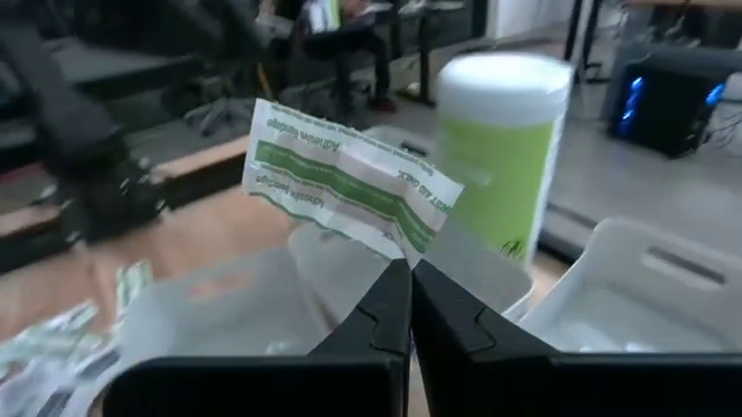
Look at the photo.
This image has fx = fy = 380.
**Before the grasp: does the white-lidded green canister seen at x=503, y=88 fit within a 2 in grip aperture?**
No

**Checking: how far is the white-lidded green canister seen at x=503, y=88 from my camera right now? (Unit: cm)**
About 27.8 cm

